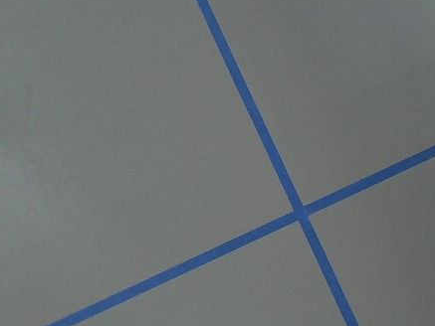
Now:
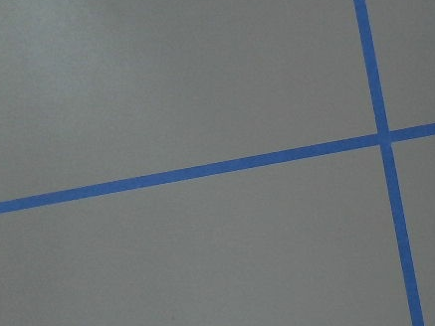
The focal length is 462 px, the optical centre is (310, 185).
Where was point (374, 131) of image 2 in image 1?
[290, 209]
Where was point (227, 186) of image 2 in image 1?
[170, 294]
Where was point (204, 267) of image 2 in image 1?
out of view
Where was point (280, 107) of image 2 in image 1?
[201, 210]
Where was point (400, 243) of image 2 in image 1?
[339, 303]
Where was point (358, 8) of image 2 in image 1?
[248, 107]
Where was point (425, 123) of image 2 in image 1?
[332, 191]
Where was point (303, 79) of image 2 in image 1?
[215, 180]
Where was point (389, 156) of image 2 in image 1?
[310, 229]
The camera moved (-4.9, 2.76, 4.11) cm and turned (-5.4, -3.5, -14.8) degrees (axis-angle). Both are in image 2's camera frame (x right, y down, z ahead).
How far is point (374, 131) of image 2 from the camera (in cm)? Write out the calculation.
Same point in image 1: (290, 209)
Lens distortion: small
With the camera's turn undone = (290, 209) rotated by (5.4, 3.5, 14.8) degrees = (318, 164)
Parallax in x = 318 - 374 = -56 px
Pixels from centre = 318 - 310 = 8 px
Depth = (focal length * move right - pixels from centre * move ahead) / parallax = (462 * (-4.9) - 8 * 4.11) / (-56) = (-2263.8 - 32.88) / (-56) = -2296.68 / (-56) = 41.0 cm
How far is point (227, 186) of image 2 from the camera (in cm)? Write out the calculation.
Same point in image 1: (170, 294)
Lens distortion: small
With the camera's turn undone = (170, 294) rotated by (5.4, 3.5, 14.8) degrees = (185, 214)
Parallax in x = 185 - 227 = -42 px
Pixels from centre = 185 - 310 = -125 px
Depth = (focal length * move right - pixels from centre * move ahead) / parallax = (462 * (-4.9) - (-125) * 4.11) / (-42) = (-2263.8 - (-513.75)) / (-42) = -1750.05 / (-42) = 41.7 cm
